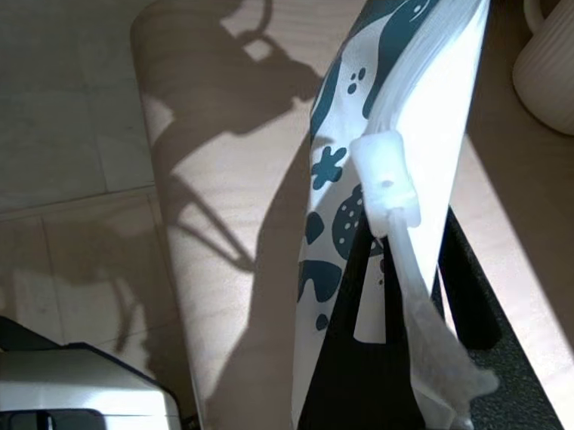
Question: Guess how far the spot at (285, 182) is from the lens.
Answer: ~30.5 centimeters.

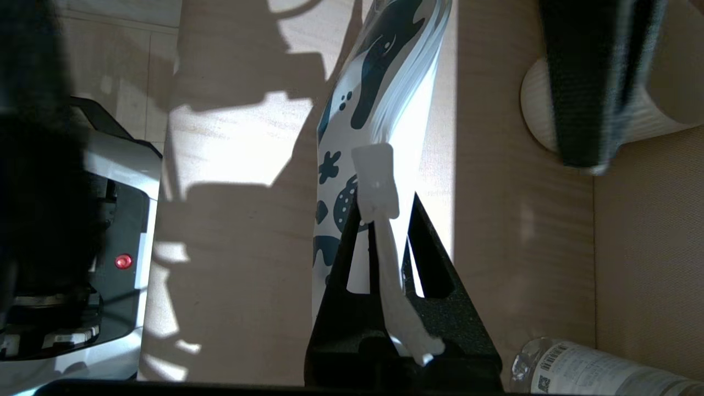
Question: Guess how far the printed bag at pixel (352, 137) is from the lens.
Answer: ~13.2 centimeters.

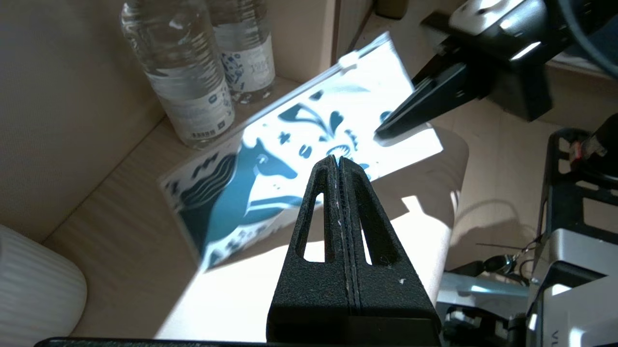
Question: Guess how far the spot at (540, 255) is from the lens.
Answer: ~45.6 centimeters.

